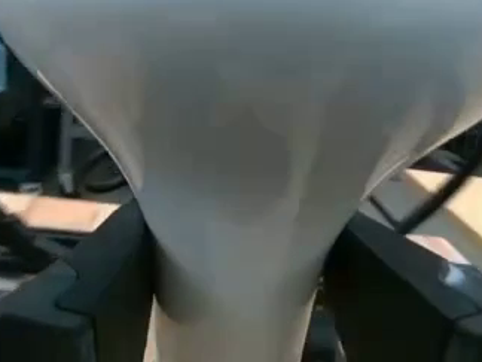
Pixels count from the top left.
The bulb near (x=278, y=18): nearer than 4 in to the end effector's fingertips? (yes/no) yes
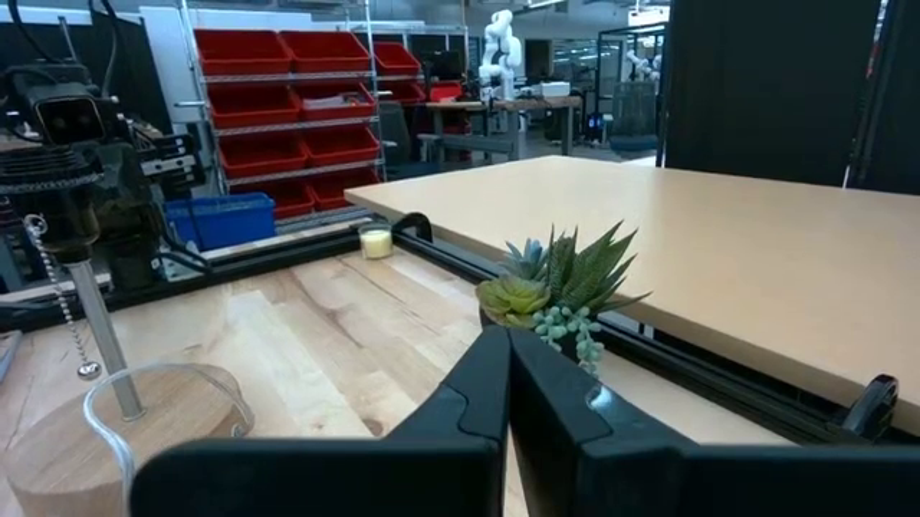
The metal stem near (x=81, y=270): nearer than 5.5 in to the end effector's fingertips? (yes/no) no
